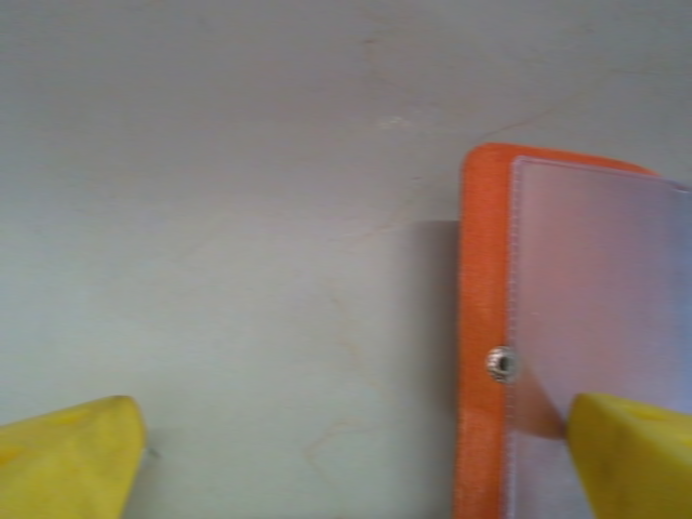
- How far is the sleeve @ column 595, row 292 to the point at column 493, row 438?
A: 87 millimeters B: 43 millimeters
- B: 43 millimeters
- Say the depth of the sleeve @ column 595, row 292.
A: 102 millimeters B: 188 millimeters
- A: 102 millimeters
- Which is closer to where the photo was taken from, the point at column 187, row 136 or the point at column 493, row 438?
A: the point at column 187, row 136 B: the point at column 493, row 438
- B: the point at column 493, row 438
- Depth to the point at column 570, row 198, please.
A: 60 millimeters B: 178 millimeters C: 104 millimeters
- C: 104 millimeters
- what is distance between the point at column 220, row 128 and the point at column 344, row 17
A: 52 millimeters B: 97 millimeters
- A: 52 millimeters
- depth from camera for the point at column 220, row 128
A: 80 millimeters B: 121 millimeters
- B: 121 millimeters
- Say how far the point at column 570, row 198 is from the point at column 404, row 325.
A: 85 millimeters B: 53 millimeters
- B: 53 millimeters
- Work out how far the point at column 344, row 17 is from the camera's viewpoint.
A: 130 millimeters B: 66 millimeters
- A: 130 millimeters
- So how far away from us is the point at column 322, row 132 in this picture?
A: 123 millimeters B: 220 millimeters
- A: 123 millimeters
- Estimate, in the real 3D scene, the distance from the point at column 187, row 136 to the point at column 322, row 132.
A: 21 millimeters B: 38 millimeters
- B: 38 millimeters
